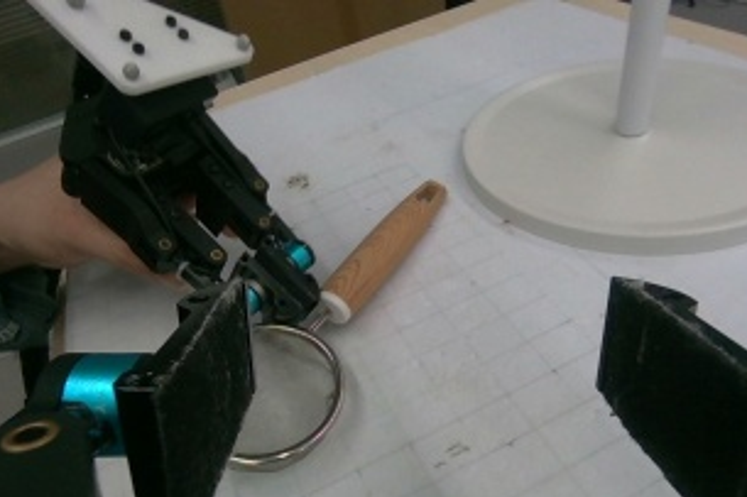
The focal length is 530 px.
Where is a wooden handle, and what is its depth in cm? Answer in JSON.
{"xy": [373, 260], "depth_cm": 27.4}
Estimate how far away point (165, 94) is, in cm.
22.0
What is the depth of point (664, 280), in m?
0.255
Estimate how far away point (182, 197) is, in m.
0.271
